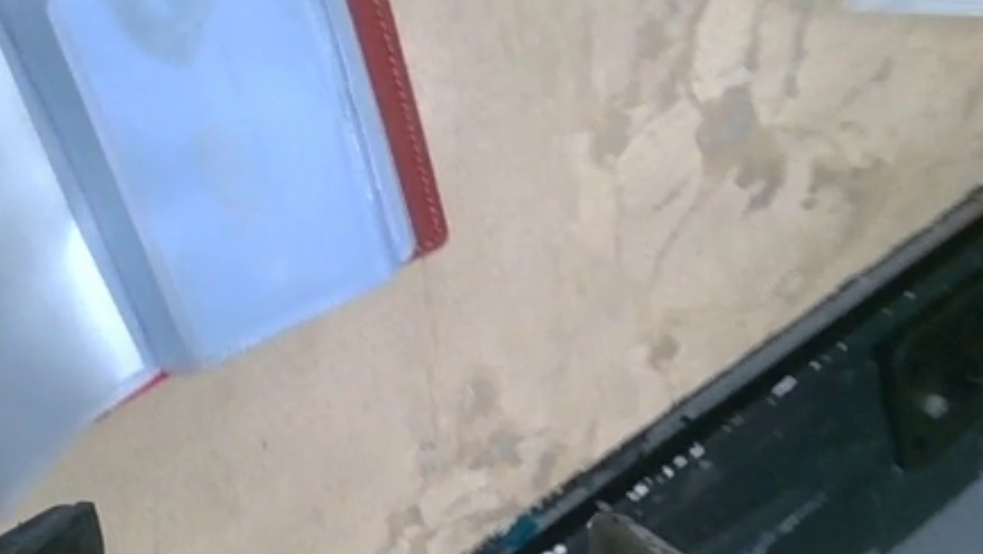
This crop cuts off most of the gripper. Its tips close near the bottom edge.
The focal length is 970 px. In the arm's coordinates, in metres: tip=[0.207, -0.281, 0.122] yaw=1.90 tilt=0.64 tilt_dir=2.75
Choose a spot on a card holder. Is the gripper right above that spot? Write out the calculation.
Card holder: at (32, 206)
Where the gripper would land: (167, 330)
Gap right in the picture ≈ -0.027 m
Gap up in the picture ≈ 0.032 m
Picture right, in the arm's axes = (cos(yaw), sin(yaw)) = (cos(1.90), sin(1.90)) = (-0.323, 0.946)
Picture up, in the arm's axes = (-sin(yaw), cos(yaw)) = (-0.946, -0.323)
Move = gap right × picture right + gap up × picture up = -0.027 × (-0.323, 0.946) + 0.032 × (-0.946, -0.323) = (-0.022, -0.036) m
Goal = tip + move = (0.207, -0.281) + (-0.022, -0.036) = (0.185, -0.317) m
Length of the move = √((-0.022)² + (-0.036)²) = 0.042 m
Lined up (within 0.02 m)? 0.042 ≥ 0.02, so no
